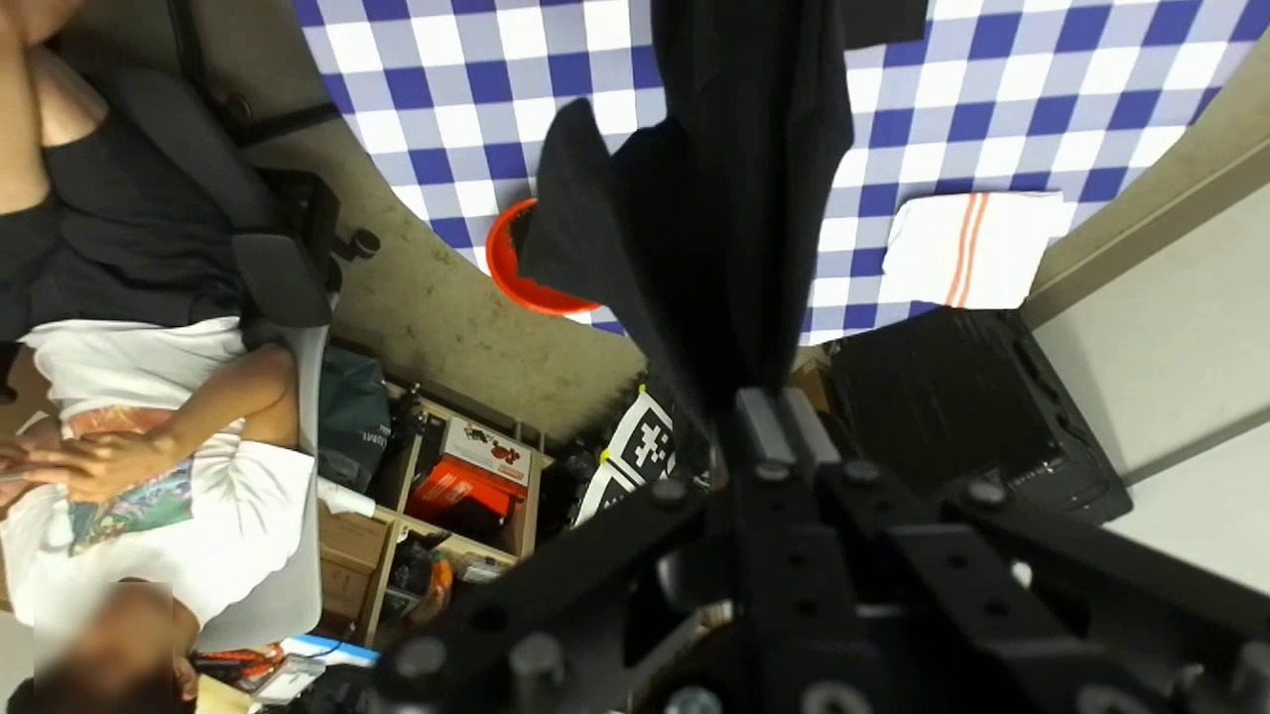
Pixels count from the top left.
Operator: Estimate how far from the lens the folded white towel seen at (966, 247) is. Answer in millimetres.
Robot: approximately 884 millimetres
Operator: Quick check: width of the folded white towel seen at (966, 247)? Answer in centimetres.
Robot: approximately 19.4 centimetres
